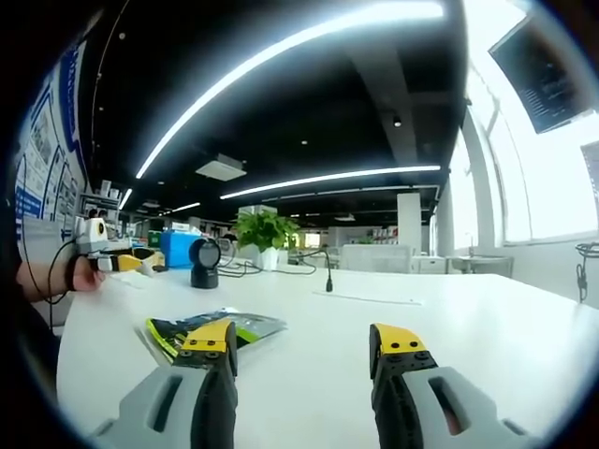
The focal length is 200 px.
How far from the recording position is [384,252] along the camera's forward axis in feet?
3.65

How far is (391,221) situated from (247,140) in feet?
13.51

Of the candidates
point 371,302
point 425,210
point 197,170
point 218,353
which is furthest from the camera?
point 425,210

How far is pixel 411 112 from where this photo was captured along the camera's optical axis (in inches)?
86.22

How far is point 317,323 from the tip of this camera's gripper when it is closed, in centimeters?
20.1

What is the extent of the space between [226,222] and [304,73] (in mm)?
4503

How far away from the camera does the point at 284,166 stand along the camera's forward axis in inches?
163.22

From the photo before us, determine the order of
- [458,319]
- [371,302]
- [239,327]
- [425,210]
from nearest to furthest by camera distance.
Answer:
[239,327]
[458,319]
[371,302]
[425,210]

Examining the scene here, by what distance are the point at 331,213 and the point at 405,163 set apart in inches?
94.10

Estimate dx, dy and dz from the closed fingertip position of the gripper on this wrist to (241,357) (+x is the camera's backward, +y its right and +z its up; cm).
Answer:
(-4.7, -8.8, -8.2)

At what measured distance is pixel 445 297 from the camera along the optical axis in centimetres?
40.9

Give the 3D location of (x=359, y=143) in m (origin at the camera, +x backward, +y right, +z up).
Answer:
(-3.226, 0.862, 1.563)

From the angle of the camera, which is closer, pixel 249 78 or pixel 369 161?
pixel 249 78

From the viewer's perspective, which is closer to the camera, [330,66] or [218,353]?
[218,353]

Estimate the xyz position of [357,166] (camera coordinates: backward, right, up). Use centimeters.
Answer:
(-403.2, 99.9, 138.0)

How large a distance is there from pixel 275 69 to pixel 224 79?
0.63 m

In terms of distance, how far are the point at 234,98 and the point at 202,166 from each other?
7.053ft

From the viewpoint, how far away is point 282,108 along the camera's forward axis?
243.9cm

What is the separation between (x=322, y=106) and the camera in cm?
239.6

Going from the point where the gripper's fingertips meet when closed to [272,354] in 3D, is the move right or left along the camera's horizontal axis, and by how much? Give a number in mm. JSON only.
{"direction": "left", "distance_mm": 56}

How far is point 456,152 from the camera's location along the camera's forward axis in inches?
106.93

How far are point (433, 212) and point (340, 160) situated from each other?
11.862 ft

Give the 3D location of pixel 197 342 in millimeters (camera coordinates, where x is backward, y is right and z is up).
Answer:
(-73, -54, -54)

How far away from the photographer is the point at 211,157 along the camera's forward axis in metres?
3.58

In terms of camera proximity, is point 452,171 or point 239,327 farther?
point 452,171

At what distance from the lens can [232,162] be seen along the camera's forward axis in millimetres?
3810

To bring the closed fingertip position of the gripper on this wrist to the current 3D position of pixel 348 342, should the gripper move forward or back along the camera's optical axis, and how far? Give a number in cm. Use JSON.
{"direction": "forward", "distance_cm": 10.3}
